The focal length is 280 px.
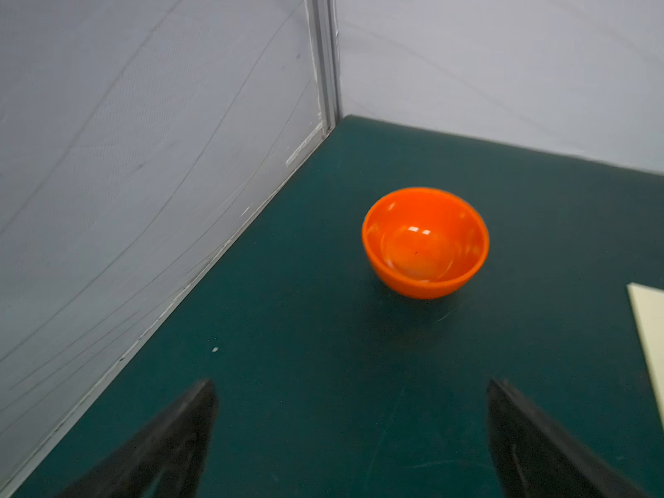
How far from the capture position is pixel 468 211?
0.842 feet

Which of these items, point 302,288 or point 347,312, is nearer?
point 347,312

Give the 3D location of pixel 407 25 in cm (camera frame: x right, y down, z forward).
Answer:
(10.8, -29.8, 38.0)

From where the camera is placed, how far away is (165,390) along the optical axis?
0.832 feet

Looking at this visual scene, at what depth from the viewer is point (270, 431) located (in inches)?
8.80

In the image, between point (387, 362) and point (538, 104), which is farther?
point (538, 104)

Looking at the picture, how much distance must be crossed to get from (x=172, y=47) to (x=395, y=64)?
0.308 meters

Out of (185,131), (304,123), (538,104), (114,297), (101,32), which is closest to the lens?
(101,32)

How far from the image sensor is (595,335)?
0.753ft

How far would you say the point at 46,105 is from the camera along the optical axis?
0.208 m

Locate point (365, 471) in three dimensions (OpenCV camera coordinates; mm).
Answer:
(24, 147, 200)

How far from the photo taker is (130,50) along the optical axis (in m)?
0.241

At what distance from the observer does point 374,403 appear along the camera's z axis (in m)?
0.224

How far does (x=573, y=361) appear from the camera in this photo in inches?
8.69

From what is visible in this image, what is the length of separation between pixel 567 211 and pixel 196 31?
452 mm

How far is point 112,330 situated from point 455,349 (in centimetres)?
32.0

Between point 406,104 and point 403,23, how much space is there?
107 millimetres

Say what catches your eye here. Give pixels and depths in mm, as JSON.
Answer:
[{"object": "orange bowl", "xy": [425, 241], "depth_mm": 289}]
